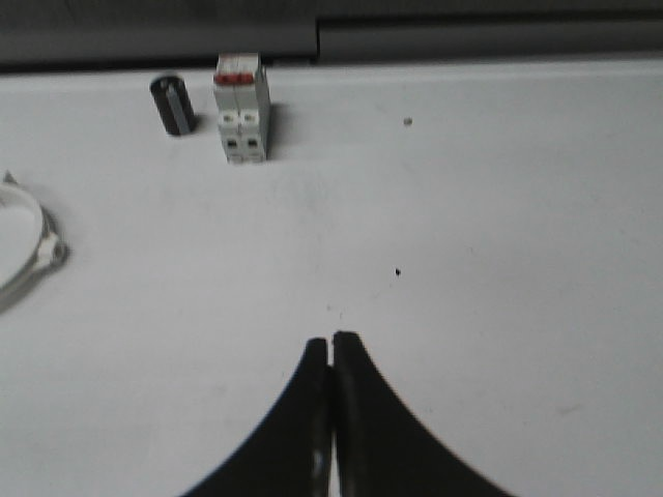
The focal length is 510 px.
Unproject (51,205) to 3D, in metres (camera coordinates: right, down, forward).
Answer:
(-0.235, -0.026, 0.437)

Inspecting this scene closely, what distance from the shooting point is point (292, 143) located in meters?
0.473

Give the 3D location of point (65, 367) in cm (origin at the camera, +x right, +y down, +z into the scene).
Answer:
(-17.5, 8.7, 34.4)

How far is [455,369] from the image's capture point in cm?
33.1

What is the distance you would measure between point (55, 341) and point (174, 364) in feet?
0.293

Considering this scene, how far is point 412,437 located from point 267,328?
28.9 cm

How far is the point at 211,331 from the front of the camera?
1.167 ft

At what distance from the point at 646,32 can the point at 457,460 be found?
1.943ft

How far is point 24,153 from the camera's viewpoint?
47.8 centimetres

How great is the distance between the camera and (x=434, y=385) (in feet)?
1.065

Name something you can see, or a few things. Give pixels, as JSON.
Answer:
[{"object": "ring", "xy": [31, 261]}]

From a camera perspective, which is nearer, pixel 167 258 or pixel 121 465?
pixel 121 465

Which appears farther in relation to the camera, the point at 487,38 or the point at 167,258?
the point at 487,38

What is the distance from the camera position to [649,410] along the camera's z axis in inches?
12.16

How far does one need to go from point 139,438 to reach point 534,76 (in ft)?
1.567

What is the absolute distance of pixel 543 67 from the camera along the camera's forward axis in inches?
20.76

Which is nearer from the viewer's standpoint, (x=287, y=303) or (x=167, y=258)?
(x=287, y=303)

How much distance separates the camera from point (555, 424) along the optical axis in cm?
30.6
